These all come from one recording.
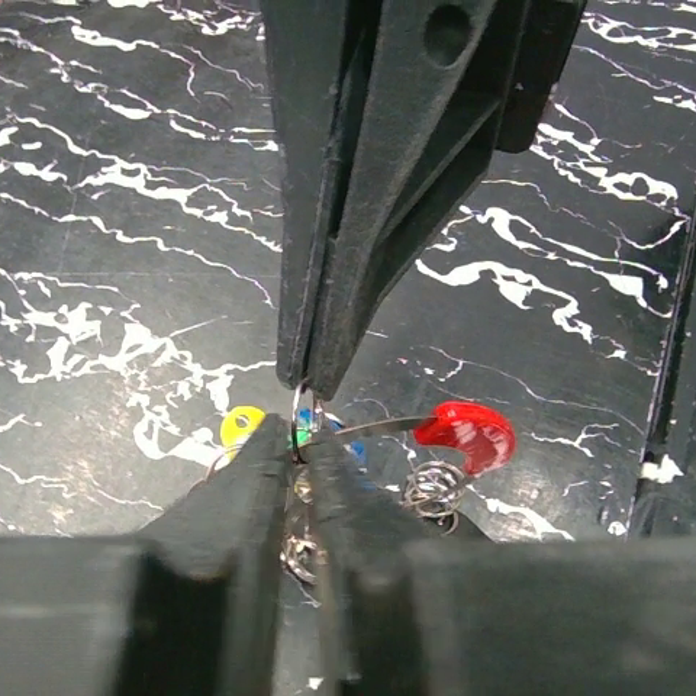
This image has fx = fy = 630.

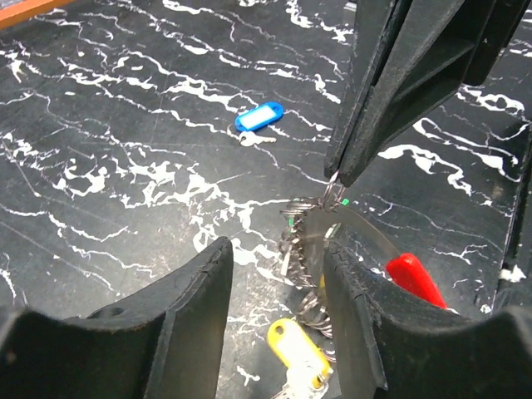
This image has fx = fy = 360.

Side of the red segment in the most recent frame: right.
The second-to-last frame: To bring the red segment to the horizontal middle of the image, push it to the left.
